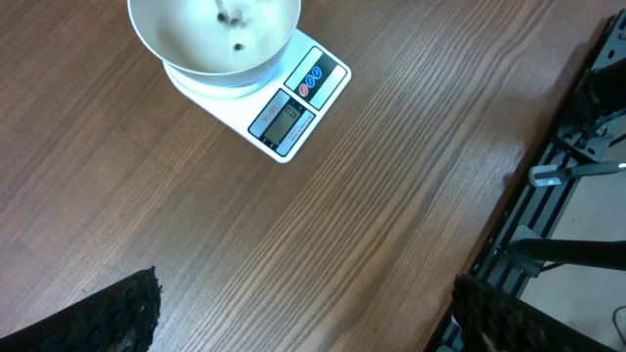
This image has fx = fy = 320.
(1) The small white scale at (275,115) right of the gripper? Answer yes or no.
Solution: no
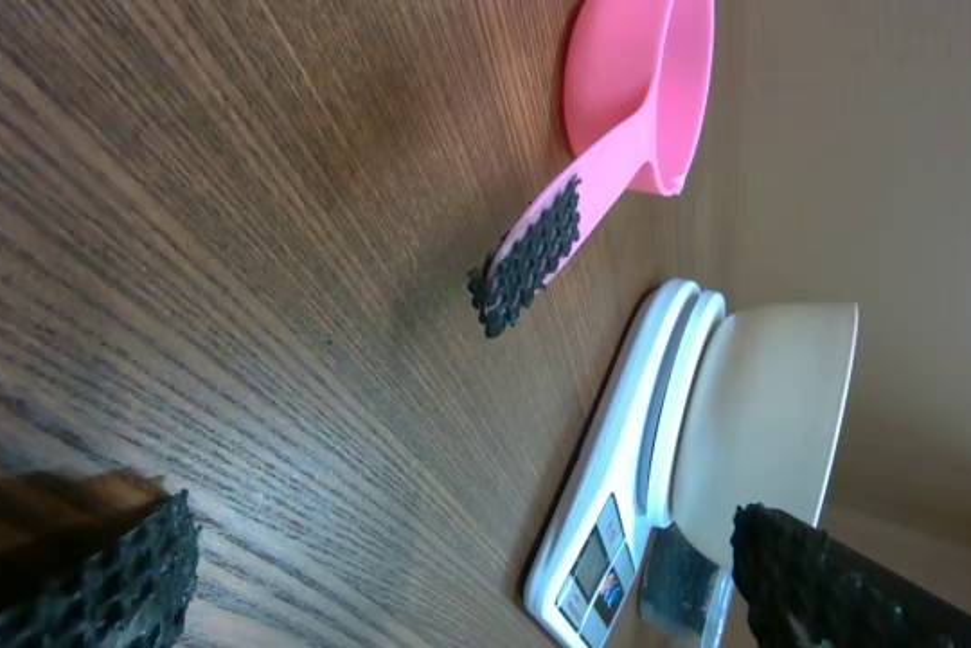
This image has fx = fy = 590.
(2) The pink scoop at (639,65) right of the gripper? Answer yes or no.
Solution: yes
